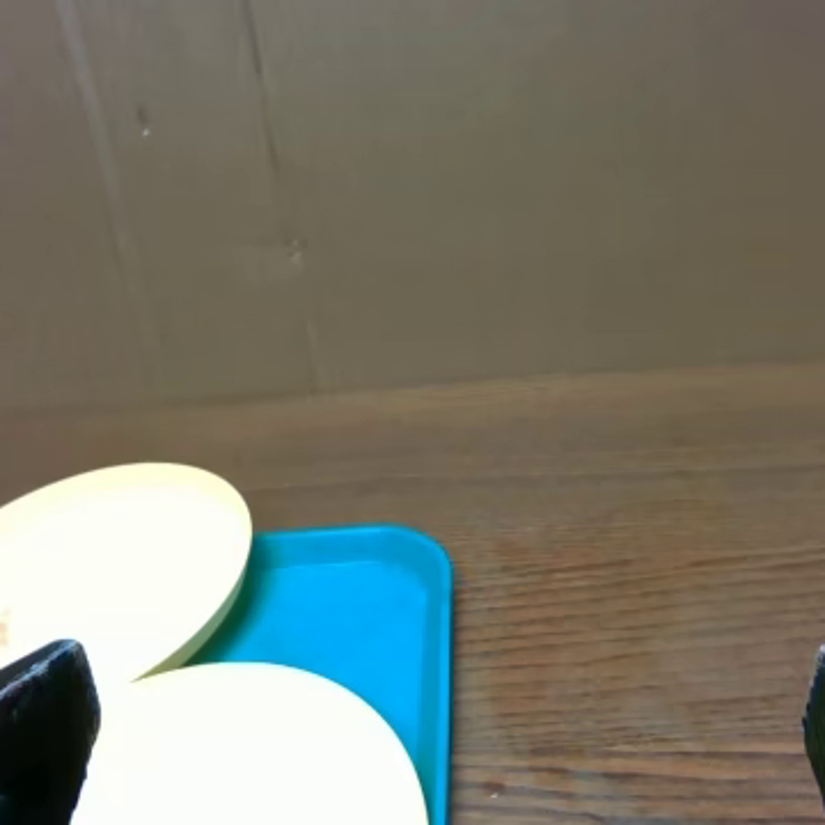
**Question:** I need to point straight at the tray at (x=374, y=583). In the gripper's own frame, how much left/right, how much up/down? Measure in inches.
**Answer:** The sideways and vertical offset from the gripper's axis to the tray at (x=374, y=583) is 1.6 inches left and 7.0 inches down.

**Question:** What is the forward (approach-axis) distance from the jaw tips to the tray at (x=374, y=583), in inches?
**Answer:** The tray at (x=374, y=583): 9.9 inches.

